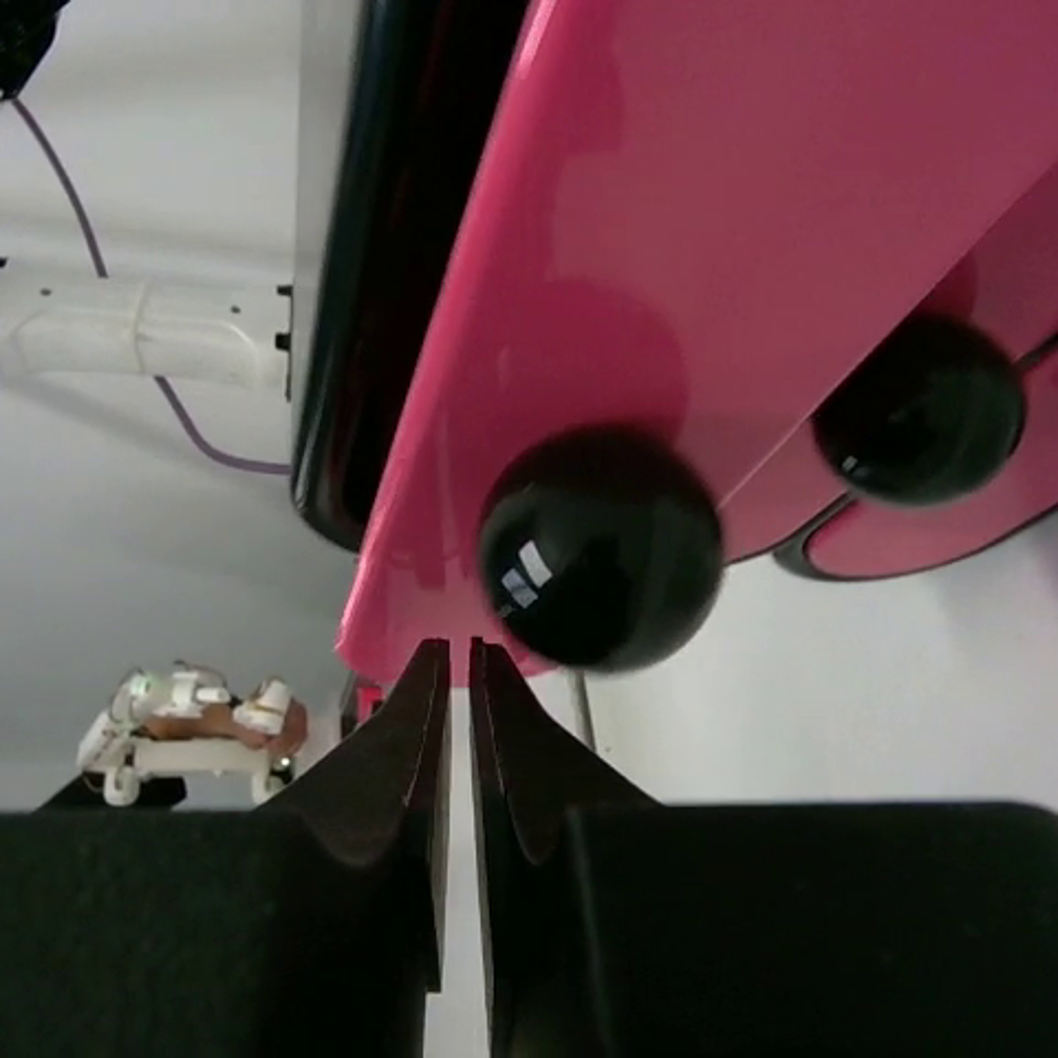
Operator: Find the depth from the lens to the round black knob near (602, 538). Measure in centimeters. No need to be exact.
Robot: 10 cm.
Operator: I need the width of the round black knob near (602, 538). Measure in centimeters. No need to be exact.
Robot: 3 cm.
